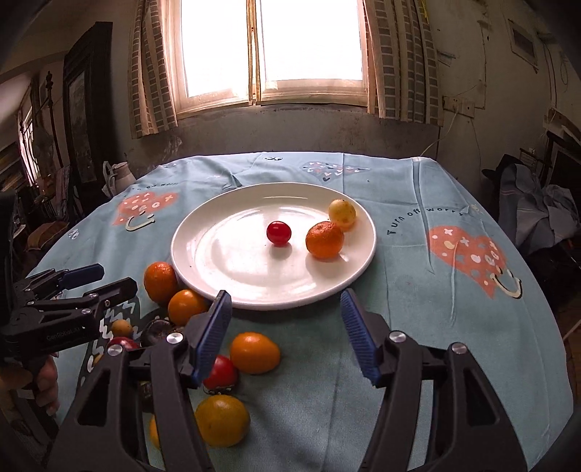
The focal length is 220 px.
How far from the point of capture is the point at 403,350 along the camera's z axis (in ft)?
0.211

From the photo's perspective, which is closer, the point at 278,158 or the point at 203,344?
the point at 203,344

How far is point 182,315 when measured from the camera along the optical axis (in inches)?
6.95

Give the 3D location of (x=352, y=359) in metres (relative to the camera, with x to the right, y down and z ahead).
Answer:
(0.054, 0.102, 0.160)

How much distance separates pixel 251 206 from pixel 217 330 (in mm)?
285

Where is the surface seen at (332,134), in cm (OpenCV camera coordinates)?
(21.7, -49.7, 98.7)

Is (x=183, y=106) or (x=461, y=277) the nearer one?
(x=461, y=277)

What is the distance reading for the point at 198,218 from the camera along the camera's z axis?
1.038 ft

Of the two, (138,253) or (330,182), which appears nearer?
(138,253)

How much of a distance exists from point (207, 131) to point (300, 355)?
1225 mm

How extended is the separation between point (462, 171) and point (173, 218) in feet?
4.187

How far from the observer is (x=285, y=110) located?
37.68 inches

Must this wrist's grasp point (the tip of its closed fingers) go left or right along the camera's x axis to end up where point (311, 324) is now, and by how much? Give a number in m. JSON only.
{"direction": "right", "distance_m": 0.021}

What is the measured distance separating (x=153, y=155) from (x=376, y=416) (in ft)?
5.200

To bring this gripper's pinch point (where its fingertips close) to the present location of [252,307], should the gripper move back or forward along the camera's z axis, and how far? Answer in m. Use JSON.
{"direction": "forward", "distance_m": 0.047}

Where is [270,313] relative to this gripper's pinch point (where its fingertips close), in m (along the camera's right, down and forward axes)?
(-0.018, 0.037, 0.078)

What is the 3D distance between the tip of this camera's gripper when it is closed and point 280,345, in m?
0.076

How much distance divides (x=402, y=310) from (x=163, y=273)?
24.2cm

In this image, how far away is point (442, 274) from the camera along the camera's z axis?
203mm

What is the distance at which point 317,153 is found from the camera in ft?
1.985

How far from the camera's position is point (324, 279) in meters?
0.231

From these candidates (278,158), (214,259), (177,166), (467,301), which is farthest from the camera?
(177,166)

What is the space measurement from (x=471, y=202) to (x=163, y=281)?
55.4 cm

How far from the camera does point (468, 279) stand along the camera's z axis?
0.188 meters

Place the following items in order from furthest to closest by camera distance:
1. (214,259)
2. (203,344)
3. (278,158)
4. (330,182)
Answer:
(278,158), (330,182), (214,259), (203,344)

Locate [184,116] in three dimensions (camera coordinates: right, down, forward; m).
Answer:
(-0.585, -0.686, 1.032)

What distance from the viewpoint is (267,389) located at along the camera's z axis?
144mm
